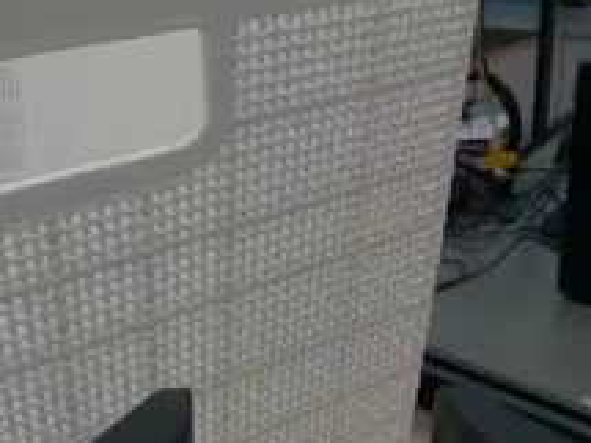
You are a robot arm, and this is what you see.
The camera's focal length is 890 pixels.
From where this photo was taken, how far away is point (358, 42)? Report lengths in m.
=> Around 0.228 meters.
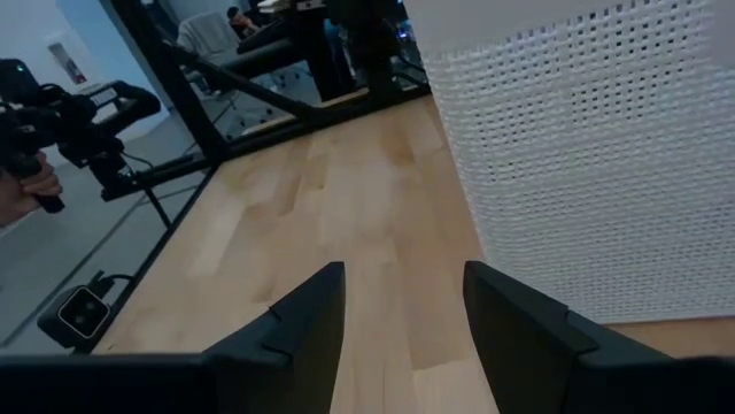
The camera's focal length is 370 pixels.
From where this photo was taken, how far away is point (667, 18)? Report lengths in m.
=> Around 0.123 meters.
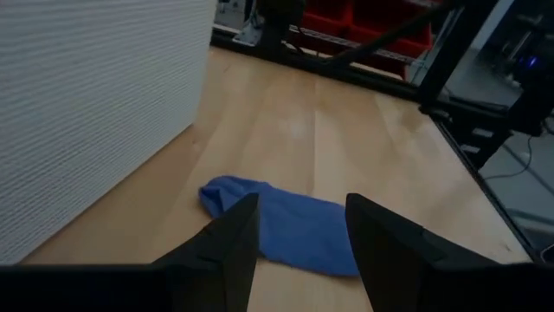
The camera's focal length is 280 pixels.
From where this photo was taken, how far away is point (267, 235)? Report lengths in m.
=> Around 0.241 meters.
